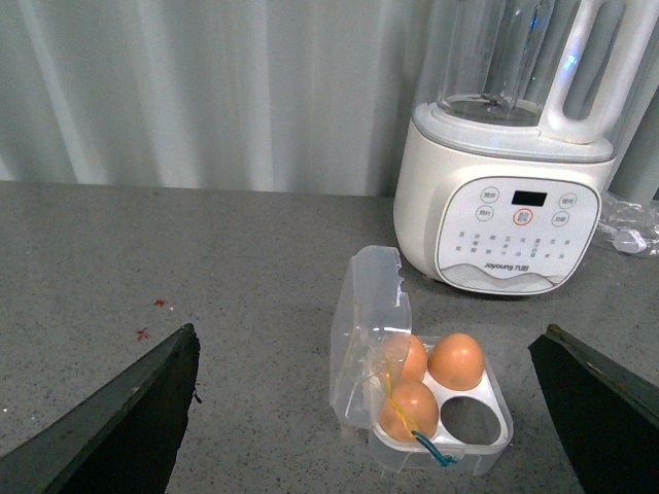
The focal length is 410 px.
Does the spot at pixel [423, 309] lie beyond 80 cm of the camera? no
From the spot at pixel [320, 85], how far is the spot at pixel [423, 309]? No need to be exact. 37 cm
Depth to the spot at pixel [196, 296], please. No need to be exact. 45 cm
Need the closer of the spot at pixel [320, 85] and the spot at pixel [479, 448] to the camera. the spot at pixel [479, 448]
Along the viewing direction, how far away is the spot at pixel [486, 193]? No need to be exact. 39 cm
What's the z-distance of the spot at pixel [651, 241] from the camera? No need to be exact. 58 cm
